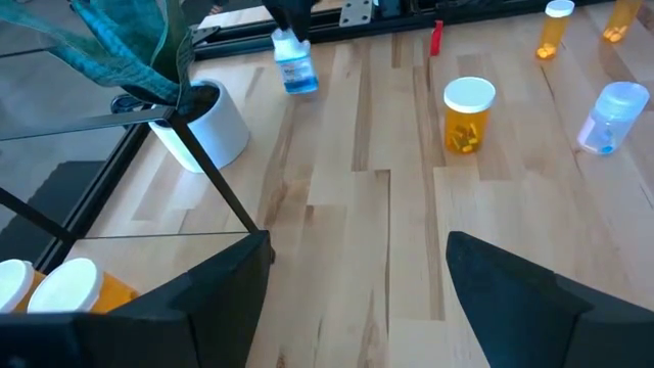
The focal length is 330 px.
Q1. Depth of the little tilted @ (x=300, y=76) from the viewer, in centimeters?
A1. Roughly 44.3 cm from the viewpoint.

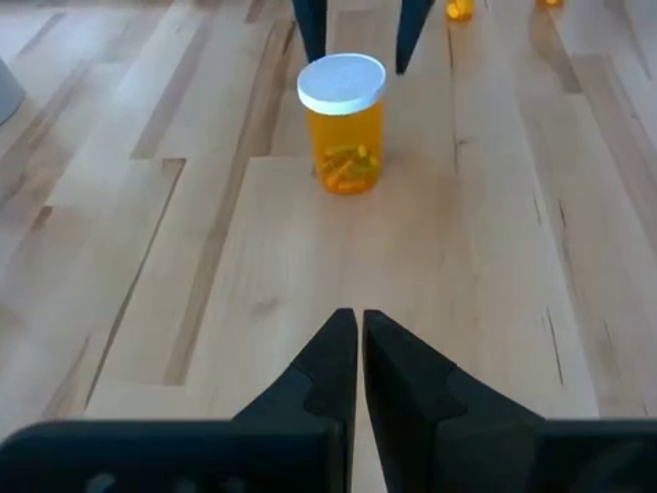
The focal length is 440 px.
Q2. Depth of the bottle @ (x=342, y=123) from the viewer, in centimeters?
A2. Roughly 22.4 cm from the viewpoint.

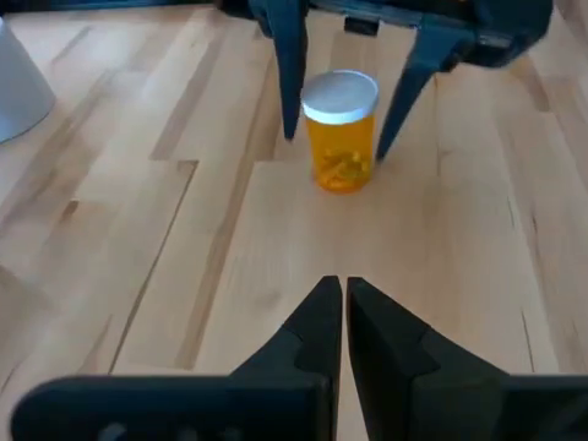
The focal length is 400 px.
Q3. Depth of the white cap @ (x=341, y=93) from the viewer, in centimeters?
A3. Roughly 22.5 cm from the viewpoint.

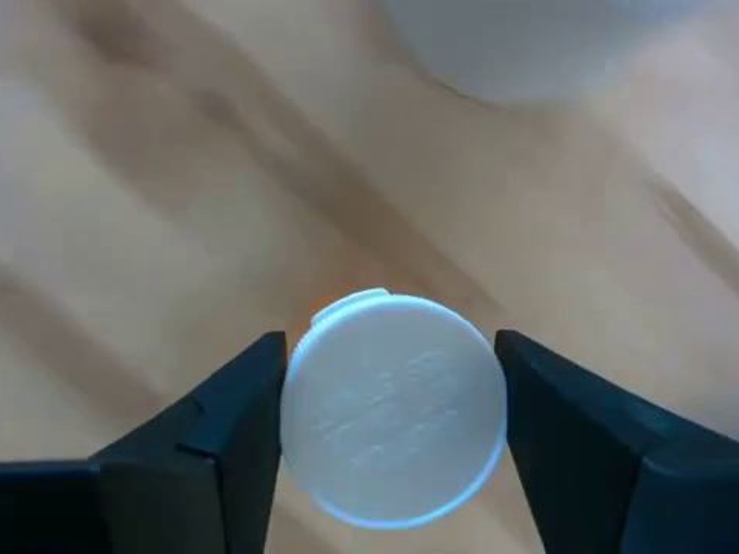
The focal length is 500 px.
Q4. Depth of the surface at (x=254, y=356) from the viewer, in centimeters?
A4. Roughly 9.2 cm from the viewpoint.

